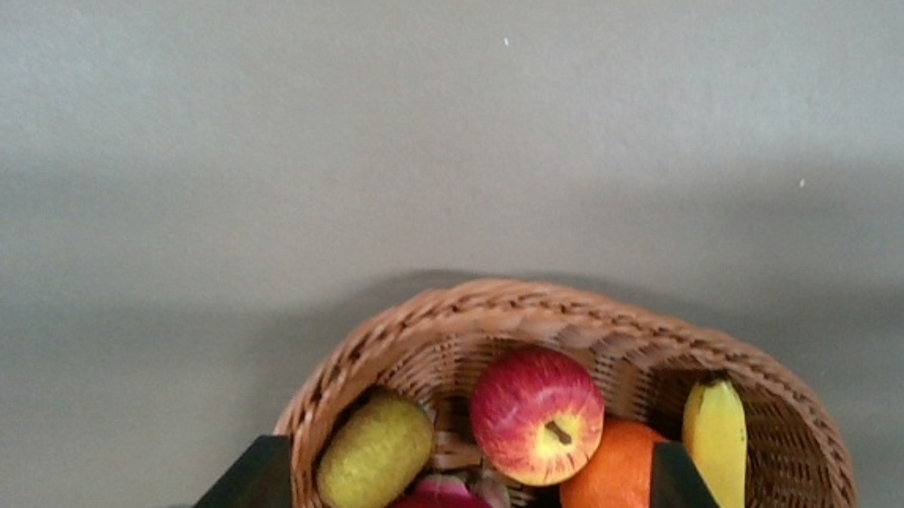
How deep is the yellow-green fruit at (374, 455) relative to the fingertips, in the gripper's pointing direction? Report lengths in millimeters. Approx. 137 millimeters.
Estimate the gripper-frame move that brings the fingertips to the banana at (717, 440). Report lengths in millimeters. 127 millimeters to the right, 64 millimeters down and 175 millimeters forward.
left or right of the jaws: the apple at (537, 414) Right.
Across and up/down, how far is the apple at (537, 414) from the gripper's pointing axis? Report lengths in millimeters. 24 millimeters to the right and 36 millimeters down.
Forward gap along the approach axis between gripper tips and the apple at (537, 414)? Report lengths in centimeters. Approx. 14.2 centimeters.
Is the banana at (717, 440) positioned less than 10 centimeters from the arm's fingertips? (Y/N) N.
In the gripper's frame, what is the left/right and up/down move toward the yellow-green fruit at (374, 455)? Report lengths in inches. 2.3 inches to the left and 2.2 inches down.
